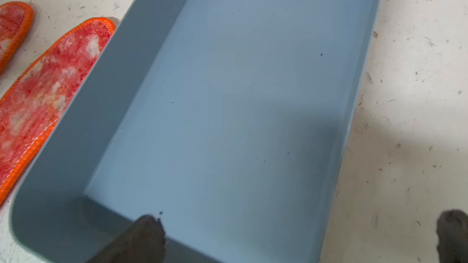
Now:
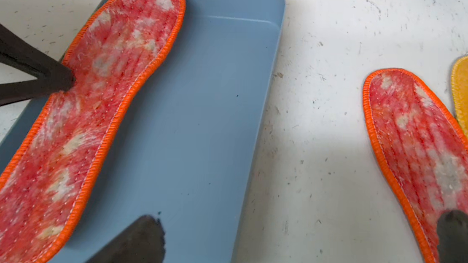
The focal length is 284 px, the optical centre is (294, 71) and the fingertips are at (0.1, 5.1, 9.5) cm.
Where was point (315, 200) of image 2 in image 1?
[414, 195]
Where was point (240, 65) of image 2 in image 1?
[325, 17]
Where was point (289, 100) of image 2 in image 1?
[384, 67]
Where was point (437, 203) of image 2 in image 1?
out of view
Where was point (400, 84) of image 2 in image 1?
out of view
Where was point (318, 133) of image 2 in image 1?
[421, 113]
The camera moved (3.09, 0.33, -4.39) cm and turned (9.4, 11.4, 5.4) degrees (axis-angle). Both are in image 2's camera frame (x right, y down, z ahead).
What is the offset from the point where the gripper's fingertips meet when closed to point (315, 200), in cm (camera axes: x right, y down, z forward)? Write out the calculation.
Match in image 1: (414, 195)
Lens distortion: small
With the camera's turn undone = (414, 195) rotated by (-9.4, -11.4, -5.4) degrees = (372, 234)
Disparity in x = 372 − 315 = 57 px
Pixels from centre = 372 − 294 = 78 px
Depth = (focal length × move right − pixels from centre × move ahead) ÷ disparity = (284 × 3.09 − 78 × (-4.39)) ÷ 57 = (877.56 − (-342.42)) ÷ 57 = 1219.98 ÷ 57 = 21.4 cm
Right of the camera ≈ 1.6 cm
Down from the camera ≈ 9.1 cm
Offset = (right, down, depth) − fingertips = (1.6, 9.1, 21.4) − (0.1, 5.1, 9.5) = (1.5, 4.0, 11.9) cm
Between the fingers? no
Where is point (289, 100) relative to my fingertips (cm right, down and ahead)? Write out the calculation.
Match in image 1: (384, 67)
Lens distortion: small
With the camera's turn undone = (384, 67) rotated by (-9.4, -11.4, -5.4) degrees = (327, 108)
Disparity in x = 327 − 289 = 38 px
Pixels from centre = 327 − 294 = 33 px
Depth = (focal length × move right − pixels from centre × move ahead) ÷ disparity = (284 × 3.09 − 33 × (-4.39)) ÷ 38 = (877.56 − (-144.87)) ÷ 38 = 1022.43 ÷ 38 = 26.9 cm
Right of the camera = (x − centre x) × depth ÷ focal length = (289 − 294) × 26.9 ÷ 284 = -0.5 cm
Down from the camera = (y − centre y) × depth ÷ focal length = (100 − 71) × 26.9 ÷ 284 = 2.7 cm
Offset = (right, down, depth) − fingertips = (-0.5, 2.7, 26.9) − (0.1, 5.1, 9.5) = (-0.6, -2.4, 17.4) cm
Between the fingers? no
